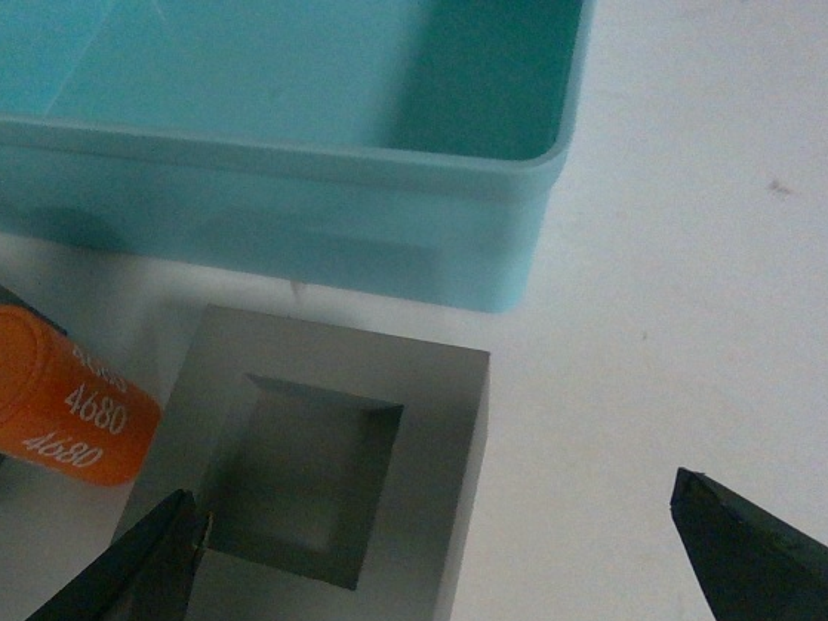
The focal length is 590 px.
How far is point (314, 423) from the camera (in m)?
0.173
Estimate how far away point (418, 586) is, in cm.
14.2
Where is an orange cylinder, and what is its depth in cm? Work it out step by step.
Position in the image: (8, 386)
Edges: (16, 457), (62, 335)
Span in pixels = √((62 - 16)² + (457 - 335)²) = 130 px
Physical span ≈ 4.5 cm
Distance from the camera = focal length · physical span / span in pixels = 590 · 4.5 / 130 = 20.4 cm
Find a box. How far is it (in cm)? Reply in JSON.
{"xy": [326, 443], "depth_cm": 17.0}
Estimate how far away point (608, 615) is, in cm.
20.5
